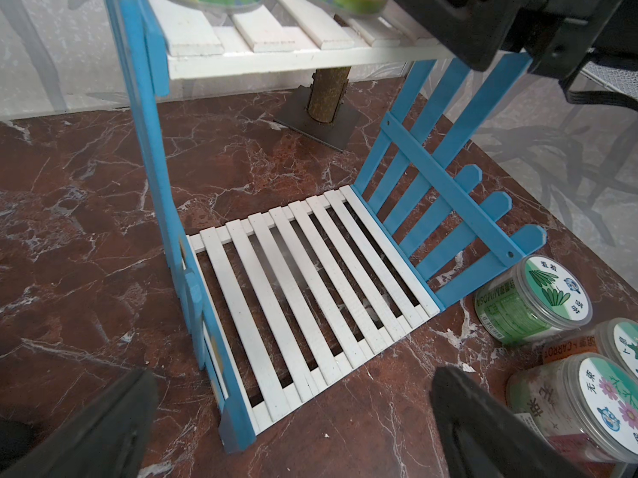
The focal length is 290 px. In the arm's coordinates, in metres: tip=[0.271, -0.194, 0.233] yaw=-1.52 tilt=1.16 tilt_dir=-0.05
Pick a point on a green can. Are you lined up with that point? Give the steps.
Green can: pixel (533, 303)
Where the gripper would land if lowered straight down: (239, 439)
Error right in the picture ≈ 0.311 m
Error up in the picture ≈ 0.113 m
Picture right, in the arm's axes = (cos(yaw), sin(yaw)) = (cos(-1.52), sin(-1.52)) = (0.051, -0.999)
Picture up, in the arm's axes = (-sin(yaw), cos(yaw)) = (0.999, 0.051)
Move = error right × picture right + error up × picture up = 0.311 × (0.051, -0.999) + 0.113 × (0.999, 0.051) = (0.129, -0.305) m
New position = tip + move = (0.271, -0.194) + (0.129, -0.305) = (0.400, -0.499) m
Length of the move = √(0.129² + (-0.305)²) = 0.331 m
Lined up (within 0.02 m)? 0.331 ≥ 0.02, so no
